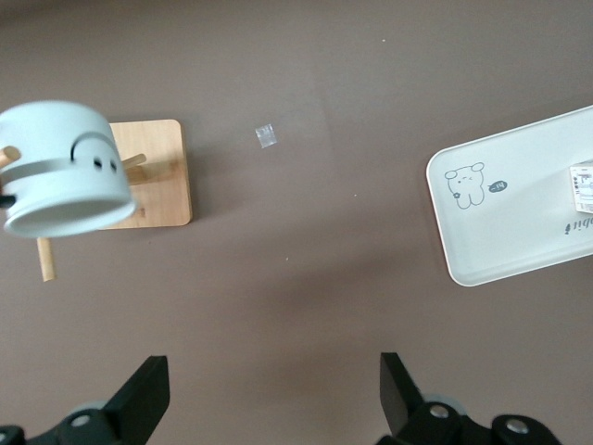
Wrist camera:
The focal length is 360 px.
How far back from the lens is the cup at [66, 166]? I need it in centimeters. 26.5 cm
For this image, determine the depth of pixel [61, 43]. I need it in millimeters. 519 mm
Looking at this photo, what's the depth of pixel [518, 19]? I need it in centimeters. 50.2 cm
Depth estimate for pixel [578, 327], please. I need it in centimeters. 57.5 cm
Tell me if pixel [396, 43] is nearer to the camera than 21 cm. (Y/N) N
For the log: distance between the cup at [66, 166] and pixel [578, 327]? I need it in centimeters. 72.8 cm
